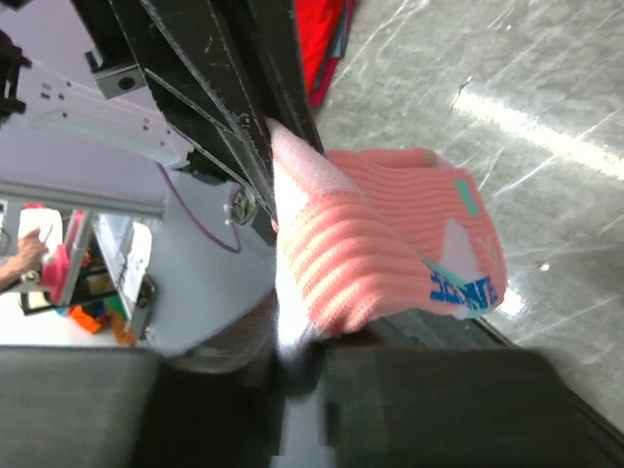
Which one is less deep in the scene, the surface at (309, 181) or the surface at (527, 209)?
The surface at (309, 181).
For the surface at (262, 126) and the surface at (526, 202), whose distance to the camera is larger?
The surface at (526, 202).
closest to cam between the surface at (372, 291) and the surface at (552, 15)?
The surface at (372, 291).
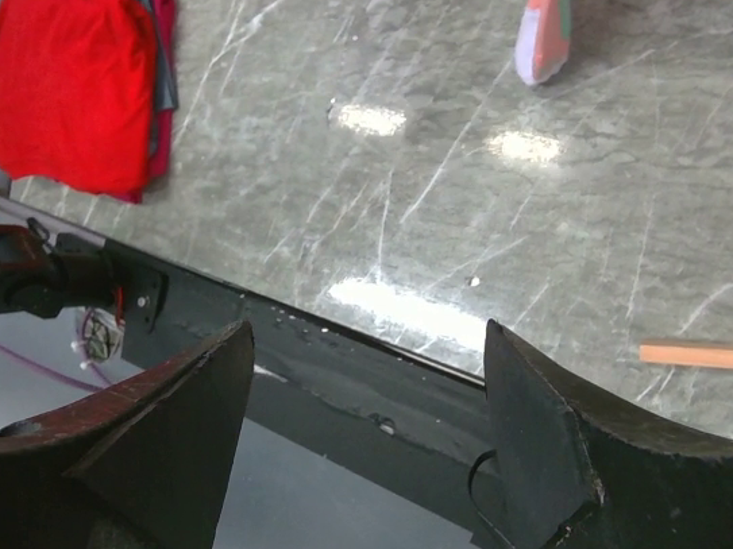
Which one is less deep in the scene, the surface at (679, 188) or the surface at (505, 104)?
The surface at (679, 188).
For the surface at (272, 348) and the surface at (78, 364), whose distance to the camera is larger?
The surface at (78, 364).
